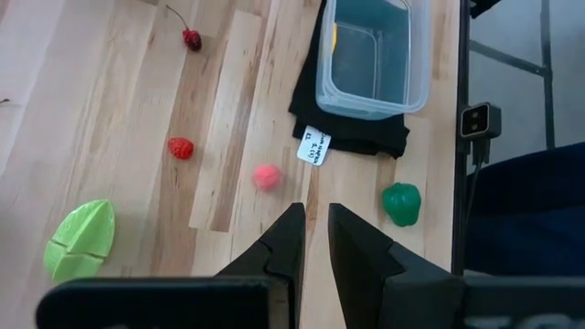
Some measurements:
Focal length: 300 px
Suppose I rotate this shot 90° clockwise to make it portrait. Will the cherry at (x=190, y=39) sit higher or lower in the frame than the white tag at (x=315, y=147)? -> higher
Is the x-value of the green pepper at (x=401, y=203) larger than that of the cherry at (x=190, y=39) in the image? -> yes
Camera's-eye view: which sideways move, right or left, would risk hitting the green pepper at (x=401, y=203)? -> right
